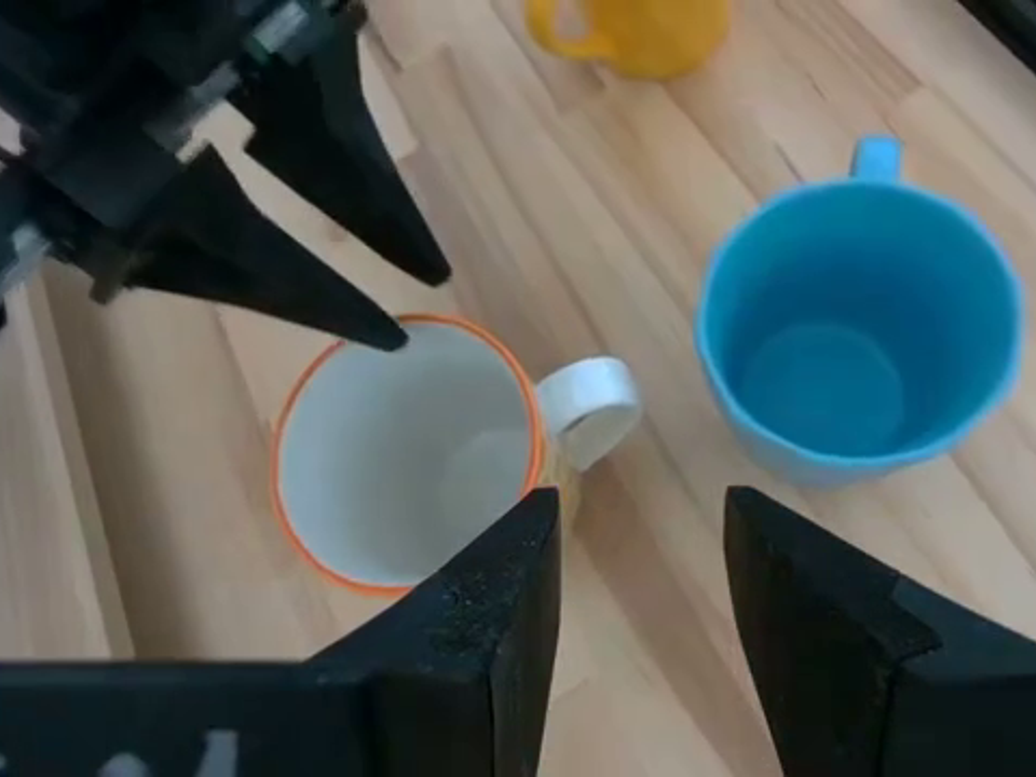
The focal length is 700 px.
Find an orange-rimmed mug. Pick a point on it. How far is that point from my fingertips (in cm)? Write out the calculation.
Where the fingertips would meet: at (653, 514), depth ≈ 10.9 cm
Orange-rimmed mug: at (385, 486), depth ≈ 24.9 cm
Ahead = object depth − fingertip depth = 24.9 − 10.9 = 14.0 cm
Right of the fingertips ≈ -8.2 cm
Down from the fingertips ≈ 1.4 cm
Straight-line distance = √(ahead² + right² + down²) = √(14.0² + (-8.2)² + 1.4²) = 16.3 cm
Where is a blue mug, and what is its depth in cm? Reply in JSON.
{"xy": [860, 316], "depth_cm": 27.3}
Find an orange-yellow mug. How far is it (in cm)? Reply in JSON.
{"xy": [655, 39], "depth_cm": 31.9}
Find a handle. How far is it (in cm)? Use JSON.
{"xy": [585, 396], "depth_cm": 21.2}
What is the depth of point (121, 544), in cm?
33.5
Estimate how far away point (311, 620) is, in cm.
30.5
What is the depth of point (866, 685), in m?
0.06
